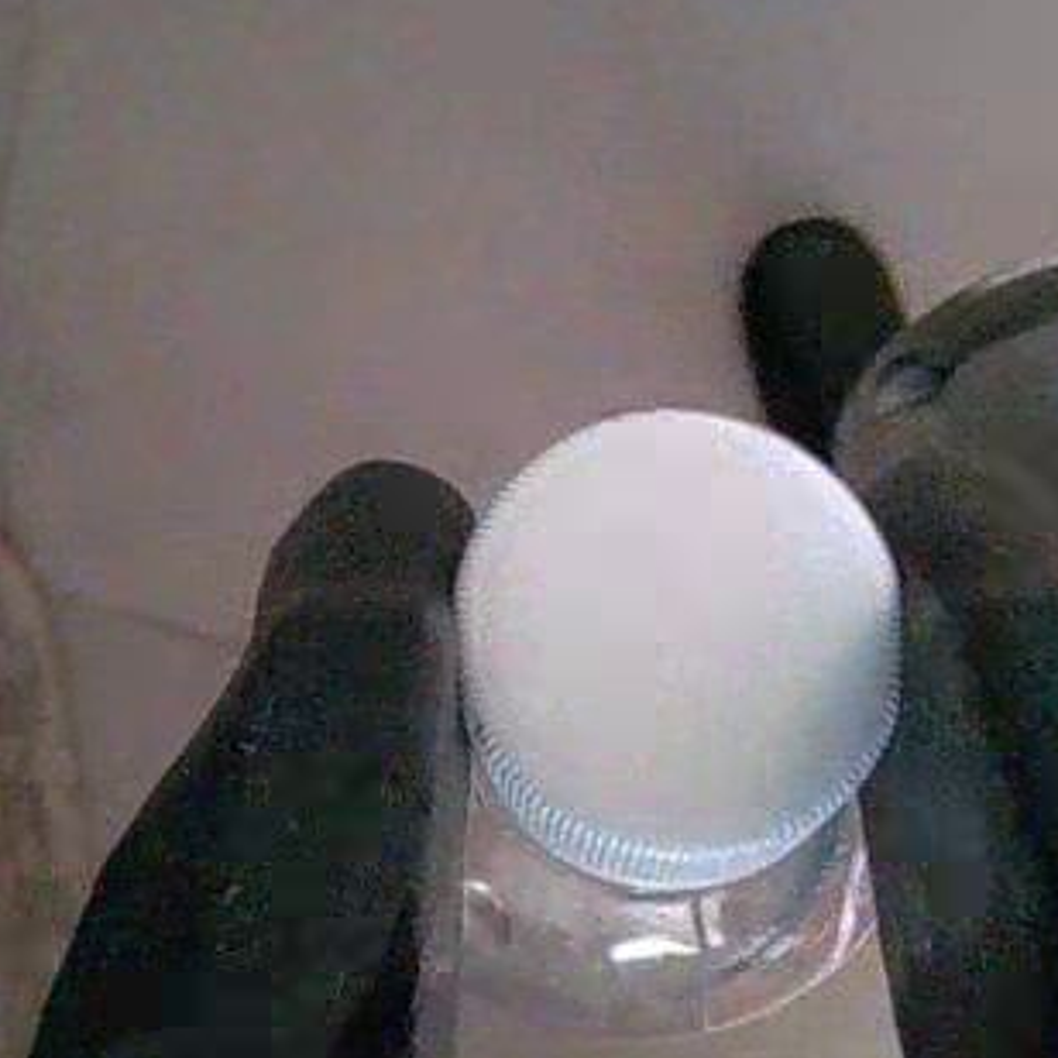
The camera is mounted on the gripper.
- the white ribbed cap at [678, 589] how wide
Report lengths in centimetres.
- about 2.5 centimetres
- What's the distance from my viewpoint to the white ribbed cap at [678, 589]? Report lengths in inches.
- about 3.2 inches
